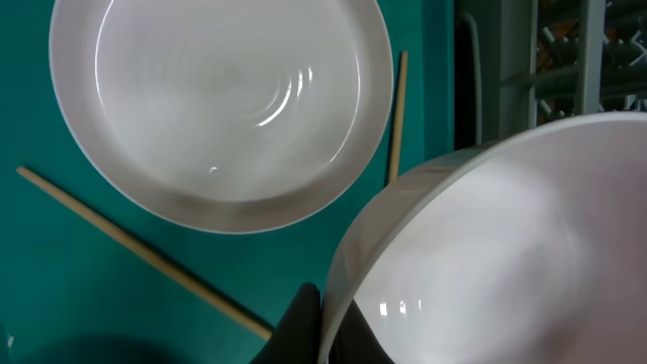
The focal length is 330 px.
Input: How far off is the spot at pixel [261, 267] from whoever took this picture?
1) 6 cm
2) 12 cm
3) 22 cm
4) 41 cm
Output: 3
Input: How far is the spot at pixel [85, 340] from where the picture was taken?
1) 11 cm
2) 35 cm
3) 62 cm
4) 20 cm
Output: 4
Input: Tell me the distance from the viewpoint to the spot at pixel [587, 51].
1) 15 cm
2) 5 cm
3) 8 cm
Output: 1
Input: What distance is there between the spot at pixel [88, 293] and the spot at pixel [82, 322]?
1) 4 cm
2) 2 cm
Output: 2
